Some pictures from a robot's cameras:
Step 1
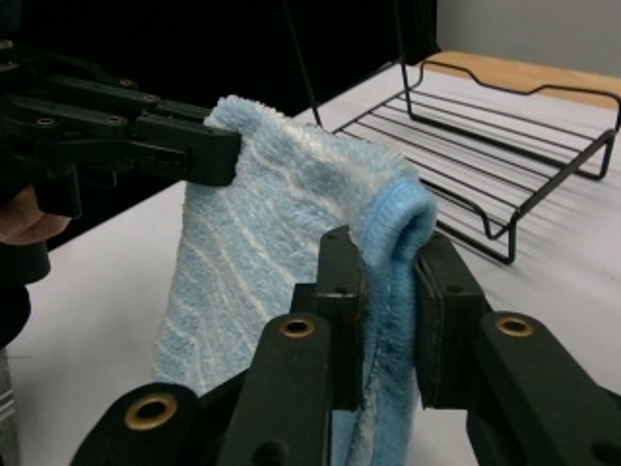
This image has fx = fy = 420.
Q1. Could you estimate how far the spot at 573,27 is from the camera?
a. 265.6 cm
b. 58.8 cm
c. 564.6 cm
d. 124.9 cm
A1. d. 124.9 cm

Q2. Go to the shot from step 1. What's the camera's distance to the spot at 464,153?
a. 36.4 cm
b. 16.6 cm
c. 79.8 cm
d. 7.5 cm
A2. a. 36.4 cm

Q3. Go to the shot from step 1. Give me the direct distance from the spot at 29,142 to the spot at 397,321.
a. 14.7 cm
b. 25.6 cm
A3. a. 14.7 cm

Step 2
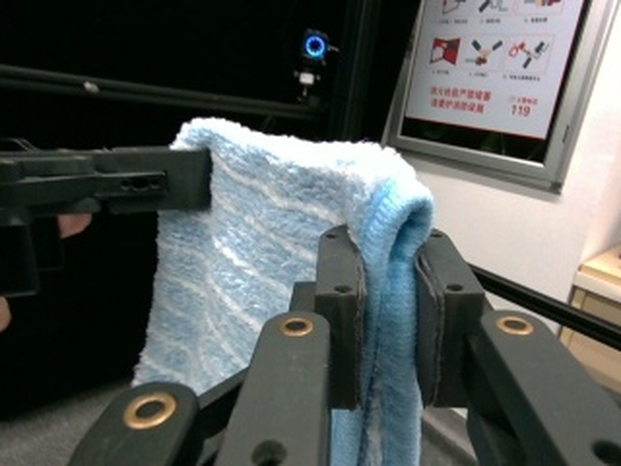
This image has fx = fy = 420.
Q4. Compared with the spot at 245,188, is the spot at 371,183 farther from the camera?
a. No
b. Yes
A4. a. No

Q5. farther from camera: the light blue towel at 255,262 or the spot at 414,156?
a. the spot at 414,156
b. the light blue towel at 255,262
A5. a. the spot at 414,156

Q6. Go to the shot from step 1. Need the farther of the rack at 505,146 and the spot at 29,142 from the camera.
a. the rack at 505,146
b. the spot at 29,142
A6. a. the rack at 505,146

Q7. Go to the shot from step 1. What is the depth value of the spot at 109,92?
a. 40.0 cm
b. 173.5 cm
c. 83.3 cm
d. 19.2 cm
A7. d. 19.2 cm

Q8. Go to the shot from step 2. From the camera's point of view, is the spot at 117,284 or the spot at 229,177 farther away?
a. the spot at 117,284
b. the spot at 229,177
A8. a. the spot at 117,284

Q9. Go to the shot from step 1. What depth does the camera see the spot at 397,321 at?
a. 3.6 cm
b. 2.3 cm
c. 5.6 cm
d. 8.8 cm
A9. d. 8.8 cm

